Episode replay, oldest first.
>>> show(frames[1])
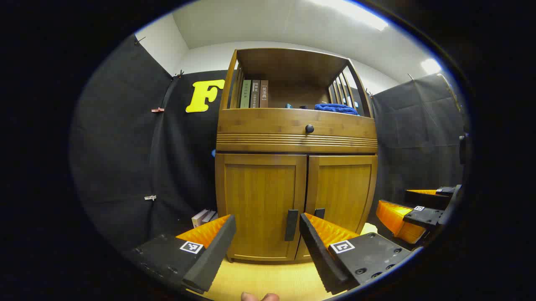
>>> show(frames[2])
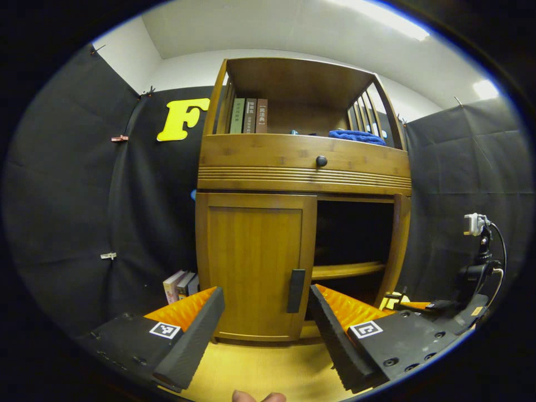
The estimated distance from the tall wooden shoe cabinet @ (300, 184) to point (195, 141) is 70 cm.
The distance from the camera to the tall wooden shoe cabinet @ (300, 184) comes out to 39 cm.
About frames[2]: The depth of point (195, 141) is 83 cm.
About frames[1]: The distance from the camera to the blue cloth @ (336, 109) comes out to 48 cm.
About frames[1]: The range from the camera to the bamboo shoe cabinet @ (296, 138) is 39 cm.
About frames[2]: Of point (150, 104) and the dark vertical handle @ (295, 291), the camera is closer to the dark vertical handle @ (295, 291).
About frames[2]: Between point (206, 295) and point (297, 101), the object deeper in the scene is point (297, 101).
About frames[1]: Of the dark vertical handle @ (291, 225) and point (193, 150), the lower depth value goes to the dark vertical handle @ (291, 225).
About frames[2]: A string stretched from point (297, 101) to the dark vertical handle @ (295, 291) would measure 93 cm.
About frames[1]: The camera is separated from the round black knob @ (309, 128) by 38 cm.
